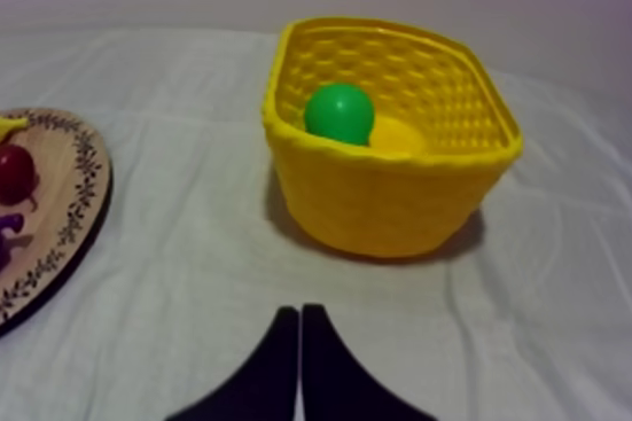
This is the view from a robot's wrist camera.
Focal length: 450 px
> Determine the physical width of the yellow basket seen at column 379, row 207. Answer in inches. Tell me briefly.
6.4 in wide.
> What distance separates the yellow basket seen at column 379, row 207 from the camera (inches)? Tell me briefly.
That's 11.3 in.
